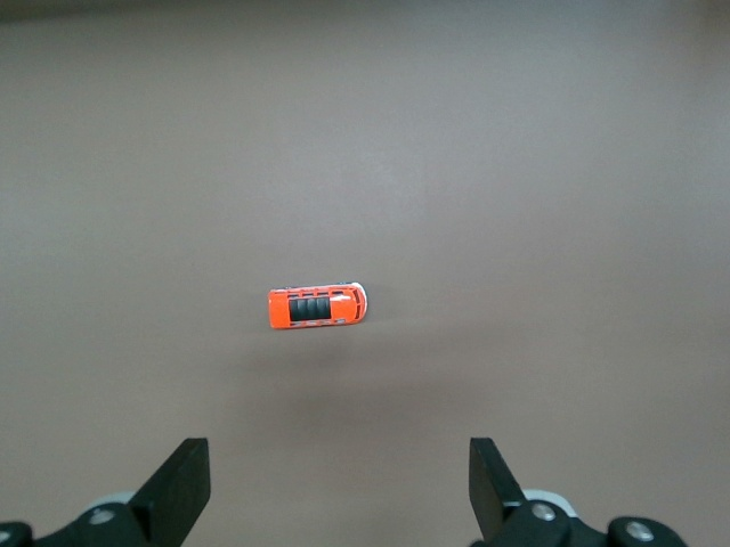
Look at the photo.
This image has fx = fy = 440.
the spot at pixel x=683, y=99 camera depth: 0.557 meters
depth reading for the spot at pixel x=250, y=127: 0.560 meters
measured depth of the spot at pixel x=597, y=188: 0.568 meters
